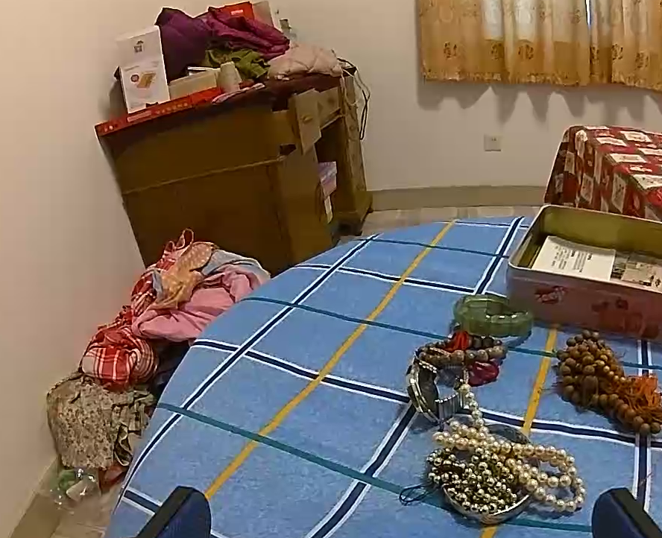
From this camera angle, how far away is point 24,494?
0.87 metres

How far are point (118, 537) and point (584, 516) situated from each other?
27.7 cm

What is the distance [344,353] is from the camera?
0.36 metres

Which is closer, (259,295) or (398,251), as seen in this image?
(259,295)

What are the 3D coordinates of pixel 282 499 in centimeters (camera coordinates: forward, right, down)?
(23.8, -3.1, 12.9)

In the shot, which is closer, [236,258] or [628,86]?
[236,258]

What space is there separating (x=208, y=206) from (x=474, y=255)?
41.44 inches

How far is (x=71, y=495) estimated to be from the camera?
0.96 meters

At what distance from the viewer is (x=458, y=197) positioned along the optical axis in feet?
7.70

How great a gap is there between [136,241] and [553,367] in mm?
1455

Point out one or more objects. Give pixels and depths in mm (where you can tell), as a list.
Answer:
- green bangle [492, 314]
- watch [434, 385]: 297 mm
- wooden cabinet [240, 173]: 1302 mm

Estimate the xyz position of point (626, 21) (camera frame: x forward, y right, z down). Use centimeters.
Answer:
(162.4, 129.9, -127.7)

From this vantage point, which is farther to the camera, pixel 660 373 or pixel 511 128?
pixel 511 128

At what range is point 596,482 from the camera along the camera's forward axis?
0.674 feet

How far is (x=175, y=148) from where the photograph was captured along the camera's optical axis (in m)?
1.30

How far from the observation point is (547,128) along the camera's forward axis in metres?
2.07

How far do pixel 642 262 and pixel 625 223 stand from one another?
0.149 ft

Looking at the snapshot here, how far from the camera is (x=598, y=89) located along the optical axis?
1.90 metres
